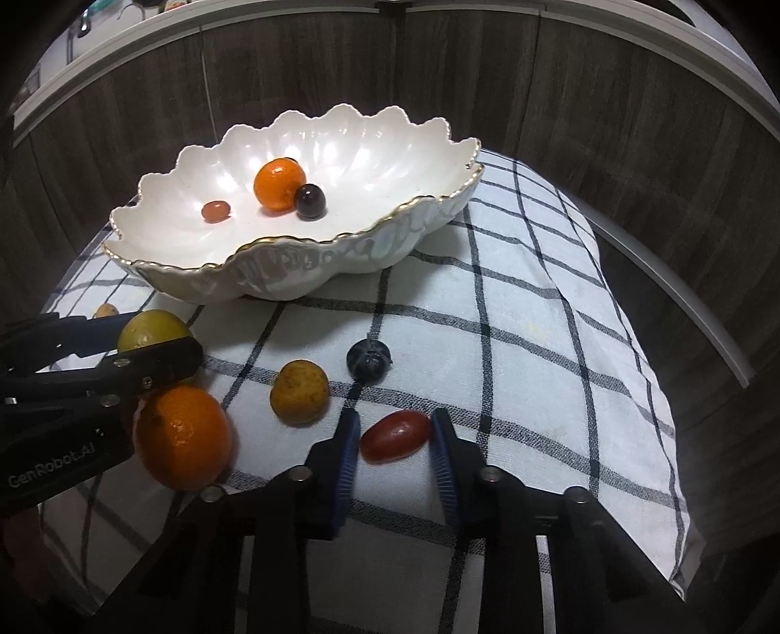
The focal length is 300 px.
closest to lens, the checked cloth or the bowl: the bowl
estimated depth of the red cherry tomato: 112 mm
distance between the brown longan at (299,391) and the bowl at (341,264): 59 mm
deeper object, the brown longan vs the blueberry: the blueberry
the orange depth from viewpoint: 87 mm
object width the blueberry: 21 mm
